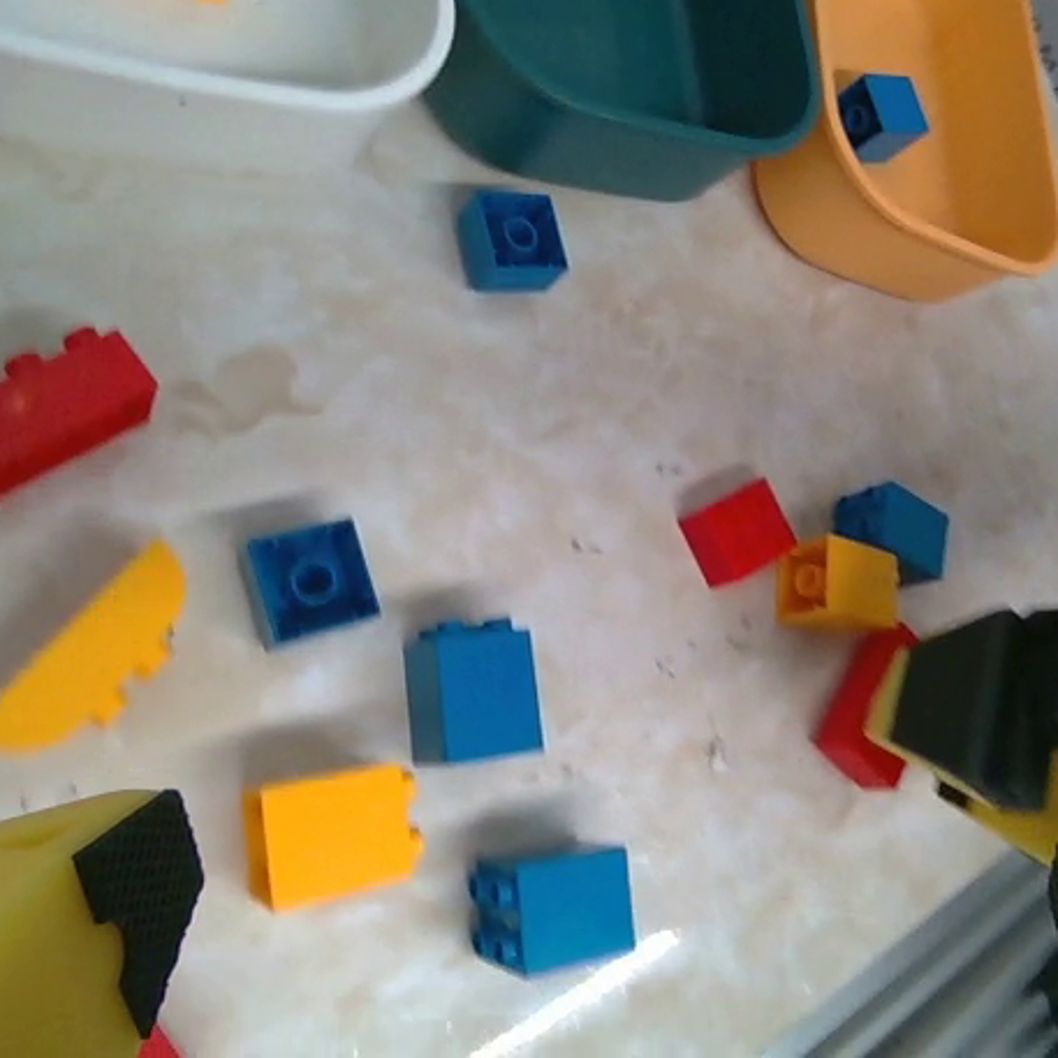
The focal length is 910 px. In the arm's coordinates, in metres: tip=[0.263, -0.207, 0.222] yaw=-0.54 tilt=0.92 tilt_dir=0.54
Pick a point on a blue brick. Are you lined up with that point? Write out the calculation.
Blue brick: at (552, 908)
Spot straight below the gripper: (265, 825)
Gap right in the picture ≈ 0.085 m
Gap up in the picture ≈ -0.023 m
Picture right, in the arm's axes = (cos(yaw), sin(yaw)) = (cos(-0.54), sin(-0.54)) = (0.858, -0.514)
Picture up, in the arm's axes = (-sin(yaw), cos(yaw)) = (0.514, 0.858)
Move = gap right · picture right + gap up · picture up = 0.085 · (0.858, -0.514) + (-0.023) · (0.514, 0.858) = (0.061, -0.063) m
New position = tip + move = (0.263, -0.207) + (0.061, -0.063) = (0.324, -0.270) m
Distance to move = √(0.061² + (-0.063)²) = 0.088 m
Lined up (within 0.02 m)? 0.088 ≥ 0.02, so no
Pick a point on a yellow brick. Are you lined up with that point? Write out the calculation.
Yellow brick: at (834, 584)
Spot straight below the gripper: (265, 825)
Gap right in the picture ≈ 0.204 m
Gap up in the picture ≈ 0.091 m
Picture right, in the arm's axes = (cos(yaw), sin(yaw)) = (cos(-0.54), sin(-0.54)) = (0.858, -0.514)
Picture up, in the arm's axes = (-sin(yaw), cos(yaw)) = (0.514, 0.858)
Move = gap right · picture right + gap up · picture up = 0.204 · (0.858, -0.514) + 0.091 · (0.514, 0.858) = (0.222, -0.027) m
New position = tip + move = (0.263, -0.207) + (0.222, -0.027) = (0.485, -0.234) m
Distance to move = √(0.222² + (-0.027)²) = 0.224 m
Lined up (within 0.02 m)? 0.224 ≥ 0.02, so no
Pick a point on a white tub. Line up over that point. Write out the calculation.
White tub: at (59, 49)
Spot straight below the gripper: (265, 825)
Gap right in the picture ≈ -0.080 m
Gap up in the picture ≈ 0.182 m
Picture right, in the arm's axes = (cos(yaw), sin(yaw)) = (cos(-0.54), sin(-0.54)) = (0.858, -0.514)
Picture up, in the arm's axes = (-sin(yaw), cos(yaw)) = (0.514, 0.858)
Move = gap right · picture right + gap up · picture up = -0.080 · (0.858, -0.514) + 0.182 · (0.514, 0.858) = (0.025, 0.197) m
New position = tip + move = (0.263, -0.207) + (0.025, 0.197) = (0.288, -0.010) m
Distance to move = √(0.025² + 0.197²) = 0.199 m
Lined up before the move (within 0.02 m)? 0.199 ≥ 0.02, so no
